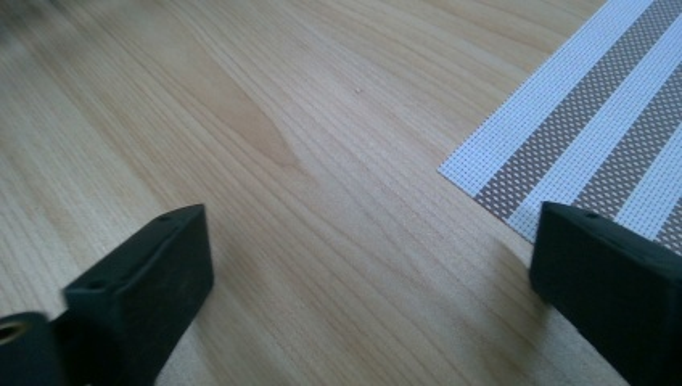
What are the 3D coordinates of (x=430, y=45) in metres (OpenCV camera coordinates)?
(0.036, -0.058, 0.138)

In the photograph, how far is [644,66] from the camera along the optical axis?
13.3 centimetres

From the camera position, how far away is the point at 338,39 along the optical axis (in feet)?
0.458

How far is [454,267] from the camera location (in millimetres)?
97

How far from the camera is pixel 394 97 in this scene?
126mm

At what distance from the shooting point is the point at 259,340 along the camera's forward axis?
3.50 inches

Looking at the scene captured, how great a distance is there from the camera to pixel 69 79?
0.130 m

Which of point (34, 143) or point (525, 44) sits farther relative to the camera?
point (525, 44)

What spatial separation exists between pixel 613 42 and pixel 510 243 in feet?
0.340

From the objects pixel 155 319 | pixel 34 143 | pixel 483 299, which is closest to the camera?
pixel 155 319

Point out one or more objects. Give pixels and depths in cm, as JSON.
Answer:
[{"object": "striped placemat", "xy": [587, 131], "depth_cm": 11.9}]

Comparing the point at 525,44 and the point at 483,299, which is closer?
the point at 483,299

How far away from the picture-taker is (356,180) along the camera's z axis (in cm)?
11.0

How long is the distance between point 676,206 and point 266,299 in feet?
0.411

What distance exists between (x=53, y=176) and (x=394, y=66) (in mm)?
122

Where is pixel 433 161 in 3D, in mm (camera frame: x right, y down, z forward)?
(30, -10, 113)

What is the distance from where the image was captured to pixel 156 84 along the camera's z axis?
129mm
